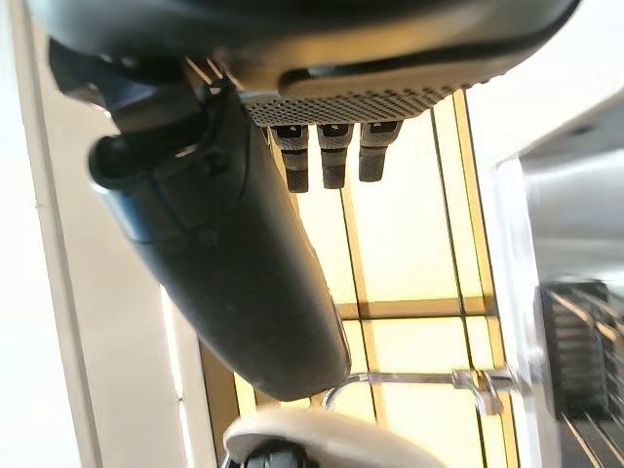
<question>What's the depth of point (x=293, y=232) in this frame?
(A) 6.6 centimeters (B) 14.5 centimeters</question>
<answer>A</answer>
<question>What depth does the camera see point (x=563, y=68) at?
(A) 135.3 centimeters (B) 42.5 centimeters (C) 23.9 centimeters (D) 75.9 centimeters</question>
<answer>C</answer>
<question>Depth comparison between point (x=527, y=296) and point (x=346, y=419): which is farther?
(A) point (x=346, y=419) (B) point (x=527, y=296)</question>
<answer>B</answer>
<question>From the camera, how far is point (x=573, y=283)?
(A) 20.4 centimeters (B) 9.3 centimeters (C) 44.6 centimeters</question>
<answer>C</answer>
